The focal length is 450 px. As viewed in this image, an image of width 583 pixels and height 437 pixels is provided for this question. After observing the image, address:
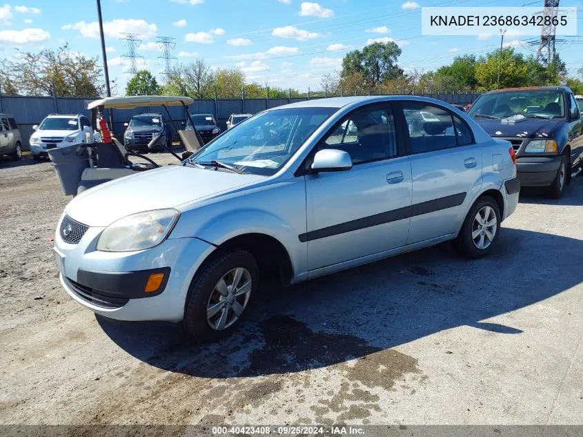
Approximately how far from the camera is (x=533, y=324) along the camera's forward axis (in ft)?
11.6

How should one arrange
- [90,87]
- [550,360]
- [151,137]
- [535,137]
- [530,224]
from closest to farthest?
[550,360]
[530,224]
[535,137]
[151,137]
[90,87]

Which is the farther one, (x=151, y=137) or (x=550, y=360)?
(x=151, y=137)

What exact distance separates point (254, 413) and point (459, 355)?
1.48 m

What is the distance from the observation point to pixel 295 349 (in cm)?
321

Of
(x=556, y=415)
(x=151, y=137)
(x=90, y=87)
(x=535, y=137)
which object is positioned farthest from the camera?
(x=90, y=87)

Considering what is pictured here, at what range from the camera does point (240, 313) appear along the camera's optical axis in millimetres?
3447

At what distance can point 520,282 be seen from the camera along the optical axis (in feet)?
14.3

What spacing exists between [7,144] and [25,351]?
52.8 ft

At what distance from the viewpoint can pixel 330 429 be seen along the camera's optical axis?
7.93ft

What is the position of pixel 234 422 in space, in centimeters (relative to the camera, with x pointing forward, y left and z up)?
(248, 31, -111)

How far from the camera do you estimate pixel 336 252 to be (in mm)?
3777

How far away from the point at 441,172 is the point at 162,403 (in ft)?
10.5

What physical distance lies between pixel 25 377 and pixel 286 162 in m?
2.32

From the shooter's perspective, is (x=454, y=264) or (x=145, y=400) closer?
(x=145, y=400)

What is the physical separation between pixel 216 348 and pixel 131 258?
903 millimetres

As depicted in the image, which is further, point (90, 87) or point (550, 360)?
point (90, 87)

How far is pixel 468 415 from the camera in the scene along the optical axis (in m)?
2.51

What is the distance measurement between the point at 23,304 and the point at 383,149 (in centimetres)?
347

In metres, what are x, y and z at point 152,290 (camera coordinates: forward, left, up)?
(2.91, 0.89, -0.46)

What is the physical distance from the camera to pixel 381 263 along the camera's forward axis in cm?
491

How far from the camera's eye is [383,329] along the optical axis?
11.4 feet

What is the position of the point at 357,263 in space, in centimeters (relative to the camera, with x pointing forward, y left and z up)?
(399, -58, -39)
